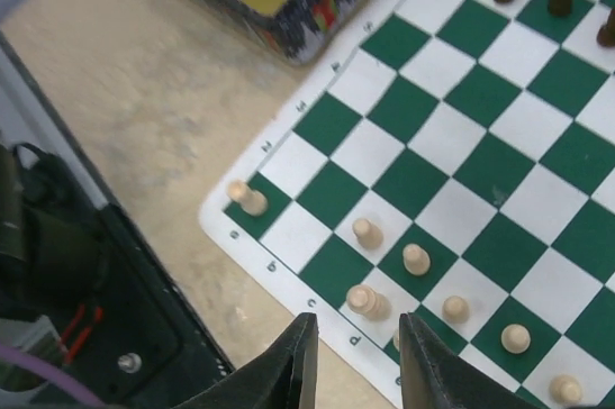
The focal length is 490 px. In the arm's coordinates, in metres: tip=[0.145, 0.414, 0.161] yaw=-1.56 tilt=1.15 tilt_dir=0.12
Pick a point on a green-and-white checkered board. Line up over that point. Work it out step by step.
Green-and-white checkered board: at (611, 211)
Spot straight below the gripper: (421, 357)
Error right in the image ≈ 0.114 m
Error up in the image ≈ 0.082 m
Image right, in the arm's axes = (cos(yaw), sin(yaw)) = (cos(-1.56), sin(-1.56)) = (0.011, -1.000)
Image up, in the arm's axes = (-sin(yaw), cos(yaw)) = (1.000, 0.011)
Move = error right × image right + error up × image up = 0.114 × (0.011, -1.000) + 0.082 × (1.000, 0.011) = (0.083, -0.113) m
New position = tip + move = (0.145, 0.414) + (0.083, -0.113) = (0.228, 0.301) m
Length of the move = √(0.083² + (-0.113)²) = 0.140 m
Already lined up (within 0.02 m)? 0.140 ≥ 0.02, so no
